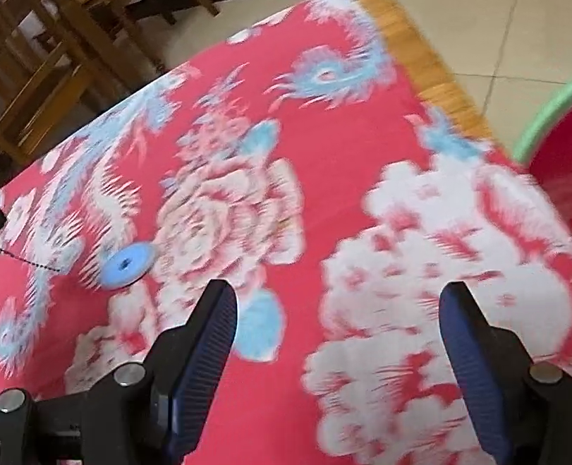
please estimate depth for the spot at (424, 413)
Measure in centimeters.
Its depth is about 15.7 cm.
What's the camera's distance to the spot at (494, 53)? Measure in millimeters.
Looks like 930 mm.
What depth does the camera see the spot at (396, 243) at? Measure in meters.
Depth: 0.200 m.
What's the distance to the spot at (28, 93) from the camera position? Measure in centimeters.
Looks like 99.9 cm.
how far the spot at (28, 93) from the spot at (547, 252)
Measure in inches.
That's roughly 48.7 in.
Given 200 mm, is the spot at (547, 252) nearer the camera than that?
yes
